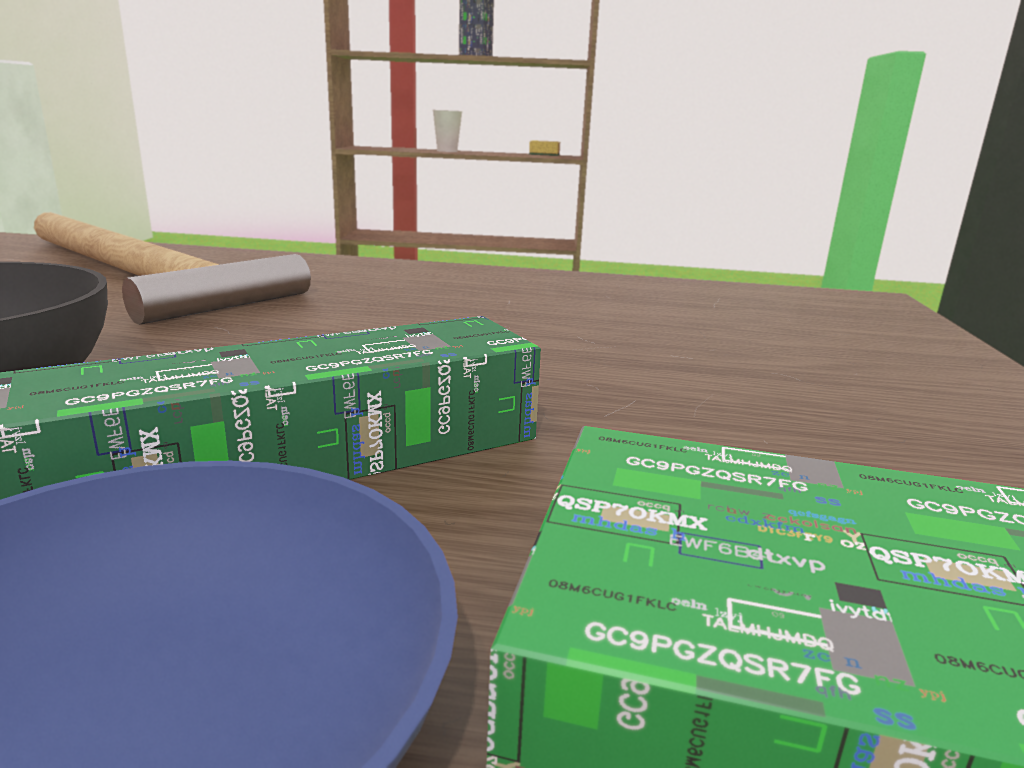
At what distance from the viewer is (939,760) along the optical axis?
0.372ft

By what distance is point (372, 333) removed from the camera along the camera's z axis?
27.7cm

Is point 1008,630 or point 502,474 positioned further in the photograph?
point 502,474

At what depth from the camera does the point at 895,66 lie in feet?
4.148

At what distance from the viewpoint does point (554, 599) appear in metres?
0.142

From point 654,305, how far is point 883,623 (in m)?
0.369

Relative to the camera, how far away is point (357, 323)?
42.5cm

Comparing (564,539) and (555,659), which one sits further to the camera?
(564,539)

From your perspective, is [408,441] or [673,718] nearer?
[673,718]

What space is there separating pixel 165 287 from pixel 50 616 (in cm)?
27.6

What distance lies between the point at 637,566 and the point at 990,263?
5.465 feet

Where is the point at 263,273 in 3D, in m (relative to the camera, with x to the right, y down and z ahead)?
(-0.158, -0.070, 0.448)

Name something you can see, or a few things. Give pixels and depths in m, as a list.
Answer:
- hammer (181,285): 0.410 m

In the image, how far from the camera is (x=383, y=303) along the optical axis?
0.469 m

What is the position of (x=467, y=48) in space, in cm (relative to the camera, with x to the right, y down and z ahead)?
(-12.4, -93.4, 196.7)

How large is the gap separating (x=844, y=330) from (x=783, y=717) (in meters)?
0.385

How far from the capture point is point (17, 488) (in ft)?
0.643

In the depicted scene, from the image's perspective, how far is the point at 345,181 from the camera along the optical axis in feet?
6.875
